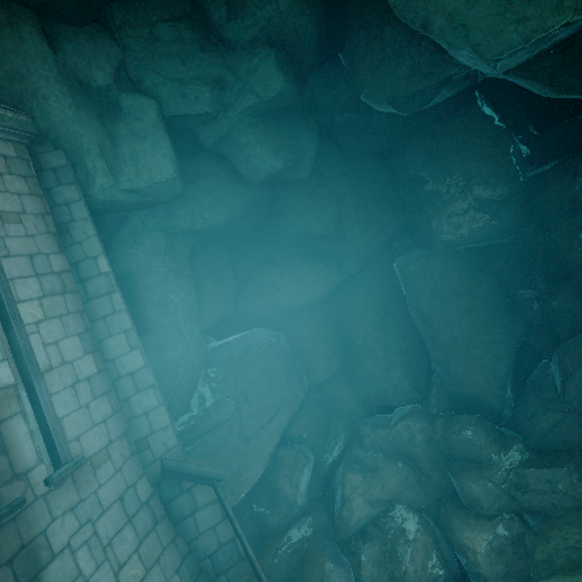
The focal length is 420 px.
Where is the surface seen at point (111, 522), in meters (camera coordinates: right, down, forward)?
(-2.38, 3.00, 5.75)

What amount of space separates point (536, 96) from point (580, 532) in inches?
506

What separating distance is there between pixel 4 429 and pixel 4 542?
1.10 m

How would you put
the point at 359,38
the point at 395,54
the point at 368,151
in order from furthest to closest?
the point at 368,151, the point at 359,38, the point at 395,54

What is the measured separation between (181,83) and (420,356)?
11.6 metres

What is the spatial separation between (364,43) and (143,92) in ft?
17.1

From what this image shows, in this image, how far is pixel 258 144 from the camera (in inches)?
327

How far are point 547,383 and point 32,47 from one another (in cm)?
1612

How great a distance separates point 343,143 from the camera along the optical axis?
11.8 meters

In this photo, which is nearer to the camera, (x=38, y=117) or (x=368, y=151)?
(x=38, y=117)

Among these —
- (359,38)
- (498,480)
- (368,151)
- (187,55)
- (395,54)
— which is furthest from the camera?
(498,480)

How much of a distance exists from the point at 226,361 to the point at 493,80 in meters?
12.1

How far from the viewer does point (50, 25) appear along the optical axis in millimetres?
6576

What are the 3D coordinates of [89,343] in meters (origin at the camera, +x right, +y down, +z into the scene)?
(-3.12, 0.78, 6.38)

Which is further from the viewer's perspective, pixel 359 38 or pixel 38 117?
pixel 359 38

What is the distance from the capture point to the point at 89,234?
6.71m

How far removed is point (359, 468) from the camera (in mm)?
13758

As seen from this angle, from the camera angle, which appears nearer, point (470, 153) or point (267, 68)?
point (267, 68)

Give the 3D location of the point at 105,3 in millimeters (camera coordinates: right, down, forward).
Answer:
(-3243, -5014, 6547)

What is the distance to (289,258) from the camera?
12992 millimetres

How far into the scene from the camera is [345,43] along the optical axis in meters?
9.65

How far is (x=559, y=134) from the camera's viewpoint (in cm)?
1322

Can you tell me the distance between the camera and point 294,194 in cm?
1223
